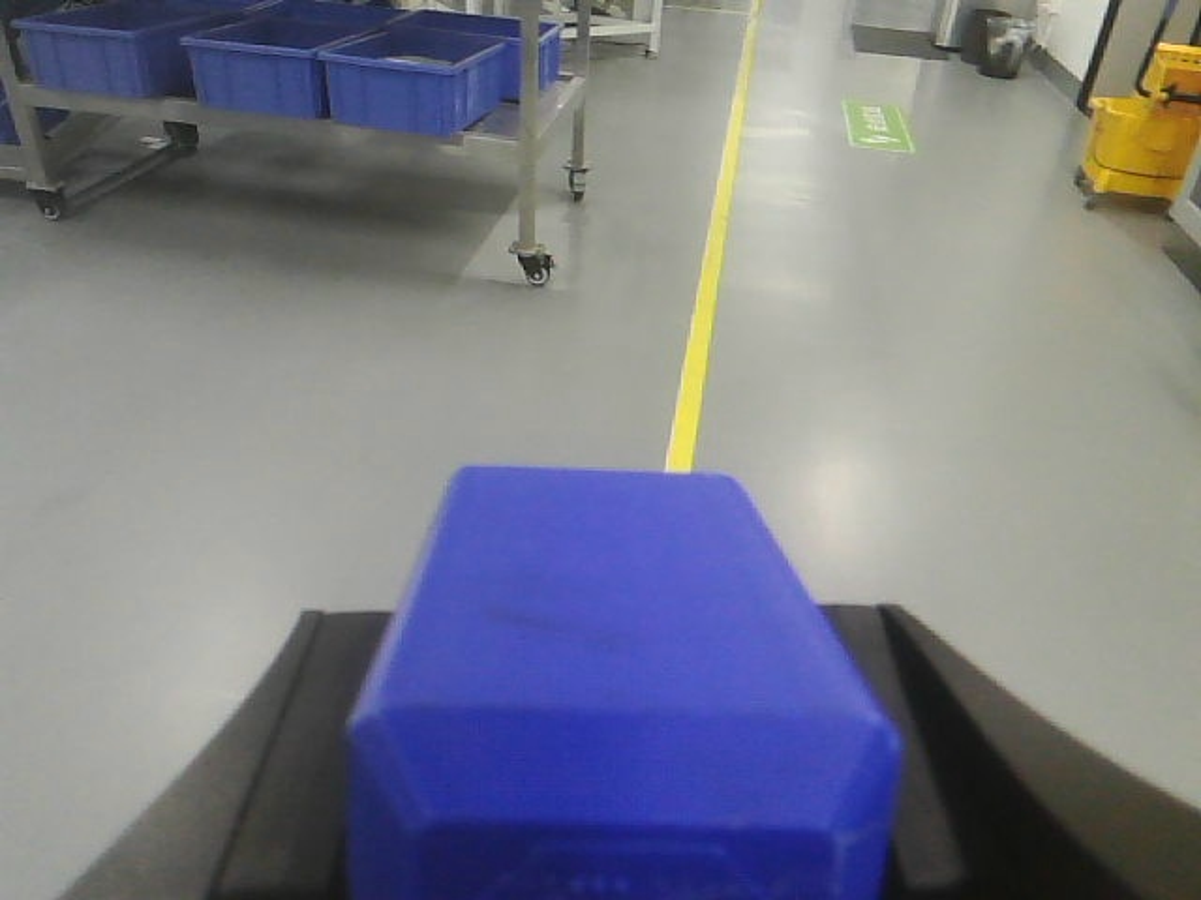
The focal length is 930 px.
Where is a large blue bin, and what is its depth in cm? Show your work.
Position in the image: (614, 707)
Endpoints: (364, 684), (864, 684)
Span in pixels = 864 - 364 = 500 px
Physical span ~ 4.0 cm
Distance from the camera = focal length * physical span / span in pixels = 930 * 4.0 / 500 = 7.4 cm
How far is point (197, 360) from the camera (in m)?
2.039
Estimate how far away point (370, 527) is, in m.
1.621
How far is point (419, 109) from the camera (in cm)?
220.5
